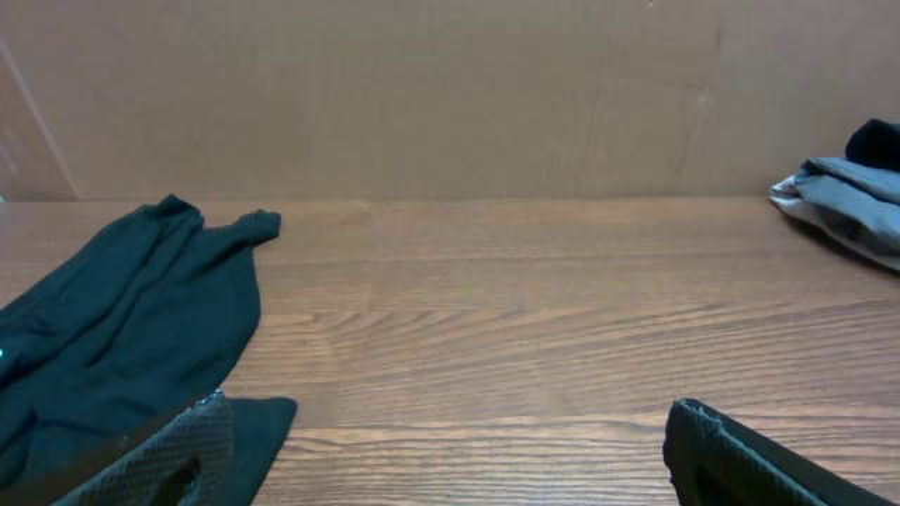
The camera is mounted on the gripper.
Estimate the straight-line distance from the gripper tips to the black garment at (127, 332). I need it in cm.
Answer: Roughly 36.6 centimetres.
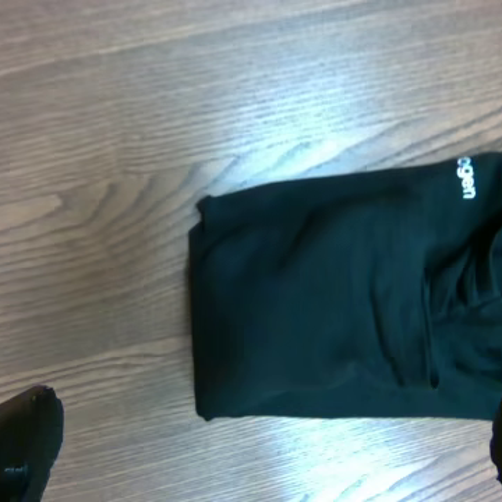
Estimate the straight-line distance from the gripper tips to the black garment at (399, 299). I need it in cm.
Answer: Roughly 23.5 centimetres.
